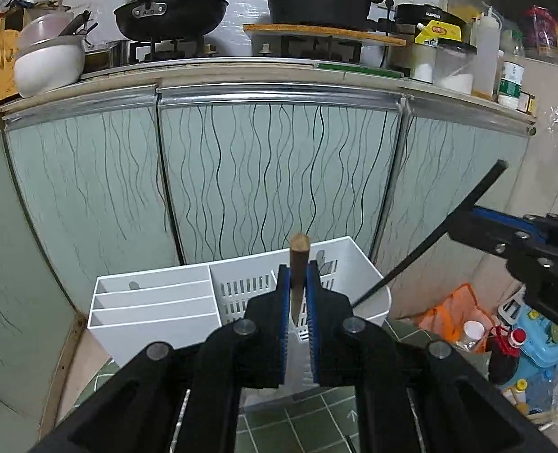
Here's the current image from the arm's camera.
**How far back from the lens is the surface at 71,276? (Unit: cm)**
The depth is 63.8 cm.

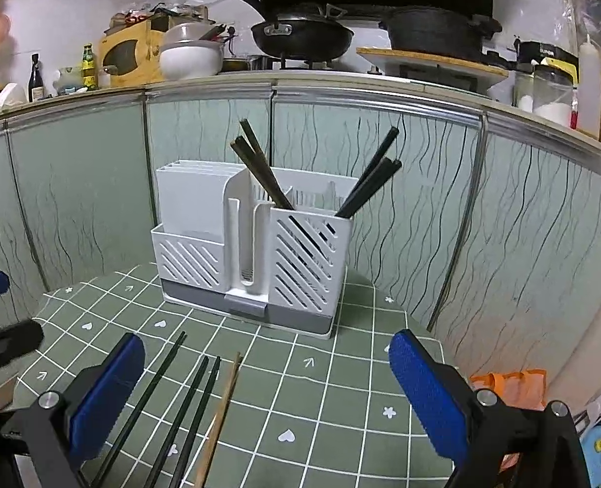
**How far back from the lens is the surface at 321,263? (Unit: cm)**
The depth is 31.9 cm.

